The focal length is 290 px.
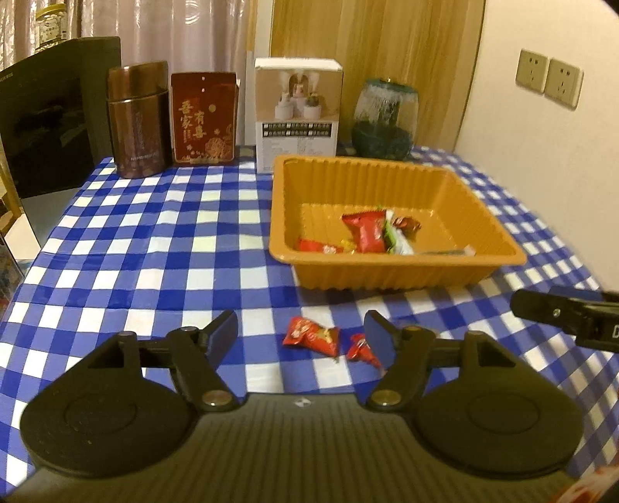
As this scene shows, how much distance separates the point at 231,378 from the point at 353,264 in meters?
0.132

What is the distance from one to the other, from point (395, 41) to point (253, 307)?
0.591 m

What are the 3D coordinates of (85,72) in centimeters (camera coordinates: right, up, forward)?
(-52.0, 41.4, 45.0)

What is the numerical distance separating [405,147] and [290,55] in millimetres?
287

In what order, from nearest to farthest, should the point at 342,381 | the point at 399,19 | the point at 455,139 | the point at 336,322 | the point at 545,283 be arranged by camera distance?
1. the point at 342,381
2. the point at 336,322
3. the point at 545,283
4. the point at 399,19
5. the point at 455,139

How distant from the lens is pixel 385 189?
1.330 feet

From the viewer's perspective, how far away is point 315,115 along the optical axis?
42.3cm

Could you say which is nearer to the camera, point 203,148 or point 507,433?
point 507,433

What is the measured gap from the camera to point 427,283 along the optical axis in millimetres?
285

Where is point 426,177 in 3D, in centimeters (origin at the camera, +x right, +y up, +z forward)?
(18.9, 10.2, 40.0)

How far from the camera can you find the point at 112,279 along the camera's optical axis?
0.858 ft

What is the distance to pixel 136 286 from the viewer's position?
0.851ft

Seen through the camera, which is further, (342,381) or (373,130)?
(373,130)

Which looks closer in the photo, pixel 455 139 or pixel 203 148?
pixel 203 148

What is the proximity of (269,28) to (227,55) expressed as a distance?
0.857 m

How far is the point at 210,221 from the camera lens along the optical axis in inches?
14.14

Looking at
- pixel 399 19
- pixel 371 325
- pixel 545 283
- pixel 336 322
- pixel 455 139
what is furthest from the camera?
pixel 455 139

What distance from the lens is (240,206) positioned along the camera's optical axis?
1.290 feet

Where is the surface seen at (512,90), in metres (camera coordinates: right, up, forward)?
(0.479, 0.350, 0.451)

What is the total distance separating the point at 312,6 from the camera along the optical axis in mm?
410

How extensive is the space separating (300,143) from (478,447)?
464mm

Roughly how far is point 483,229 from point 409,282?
0.139 meters

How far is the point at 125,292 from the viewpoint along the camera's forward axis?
251 mm
